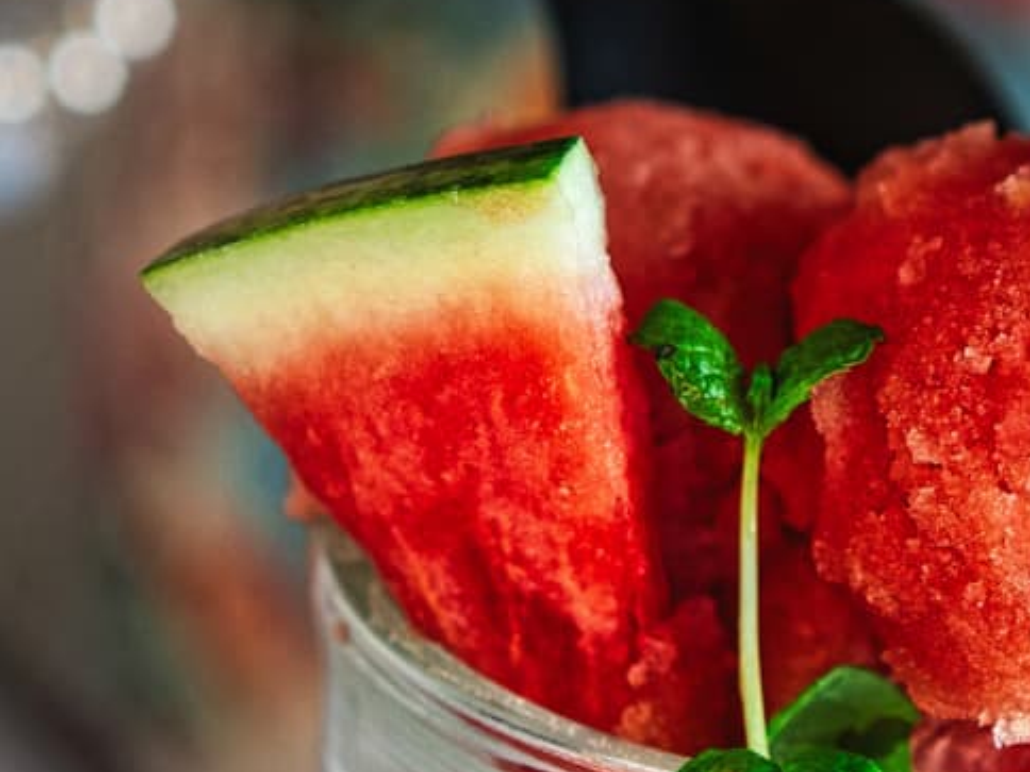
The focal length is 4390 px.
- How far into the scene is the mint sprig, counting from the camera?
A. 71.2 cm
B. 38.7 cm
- B. 38.7 cm
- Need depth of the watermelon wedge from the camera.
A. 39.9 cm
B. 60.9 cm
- A. 39.9 cm
